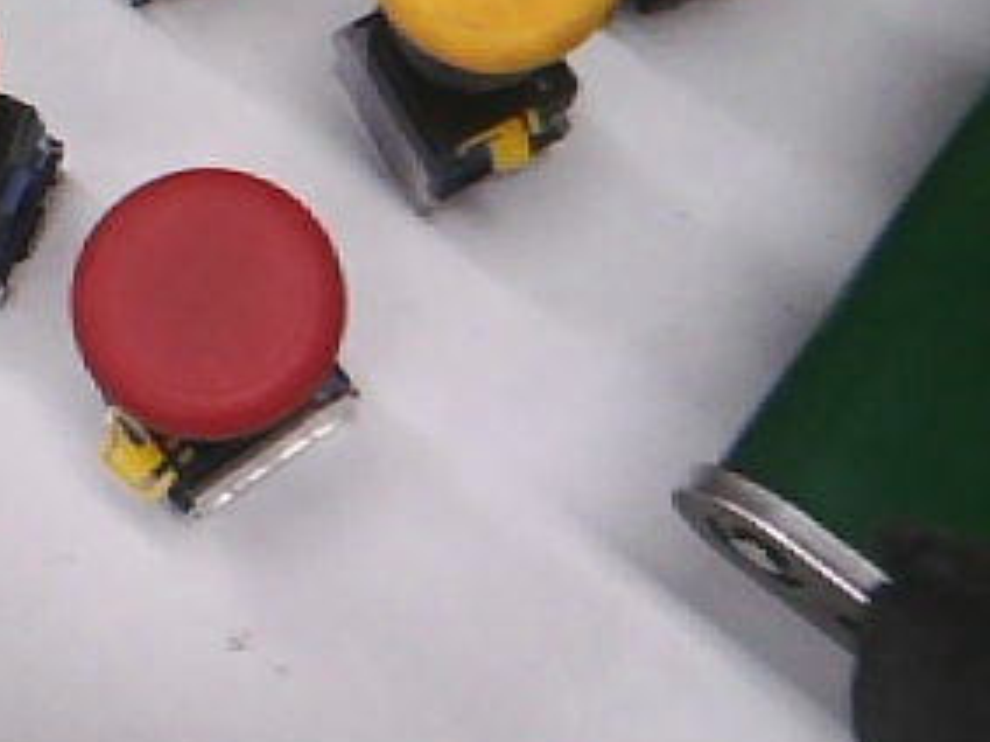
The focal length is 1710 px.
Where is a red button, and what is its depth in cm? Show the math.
Pixel: (208, 285)
Edges: (209, 169), (209, 439)
Span in pixels = 439 - 169 = 270 px
Actual span ≈ 3.8 cm
Depth = focal length × actual span / span in pixels = 1710 × 3.8 / 270 = 24.1 cm
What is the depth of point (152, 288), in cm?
23.7
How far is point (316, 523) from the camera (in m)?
0.303
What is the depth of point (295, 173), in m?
0.320
